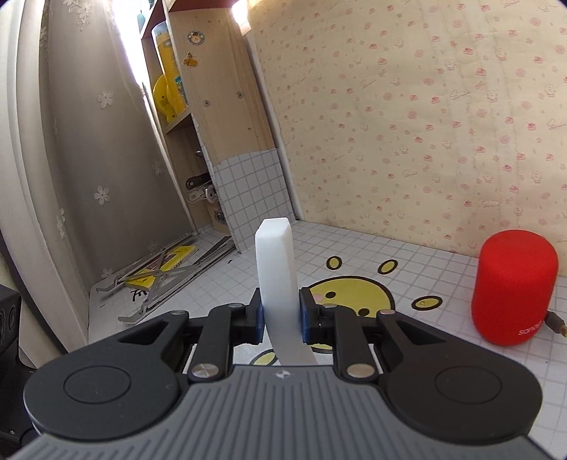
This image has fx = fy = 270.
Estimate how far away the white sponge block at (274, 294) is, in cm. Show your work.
Physical size: about 1.6 cm
Edges: (261, 297), (298, 290)
Size in pixels = sqrt((298 - 261)^2 + (297 - 290)^2) = 38 px
Depth = focal length * physical size / size in pixels = 270 * 1.6 / 38 = 11.4 cm
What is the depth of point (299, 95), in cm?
36.4
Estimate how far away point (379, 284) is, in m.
0.289
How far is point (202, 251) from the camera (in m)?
0.508
